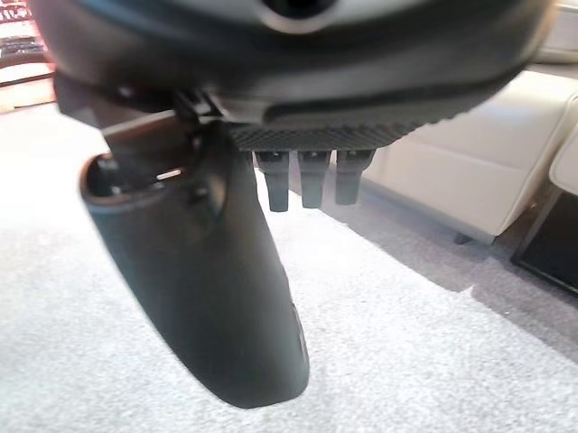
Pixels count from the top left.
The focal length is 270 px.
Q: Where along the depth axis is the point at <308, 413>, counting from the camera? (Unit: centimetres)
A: 39.1 centimetres
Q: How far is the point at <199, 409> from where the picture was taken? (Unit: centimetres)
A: 40.8 centimetres
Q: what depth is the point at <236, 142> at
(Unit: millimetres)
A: 69 millimetres
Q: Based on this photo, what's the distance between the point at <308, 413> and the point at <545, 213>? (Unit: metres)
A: 0.570 metres
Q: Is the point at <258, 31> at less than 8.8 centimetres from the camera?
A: yes
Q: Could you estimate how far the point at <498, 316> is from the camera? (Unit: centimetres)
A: 49.3 centimetres
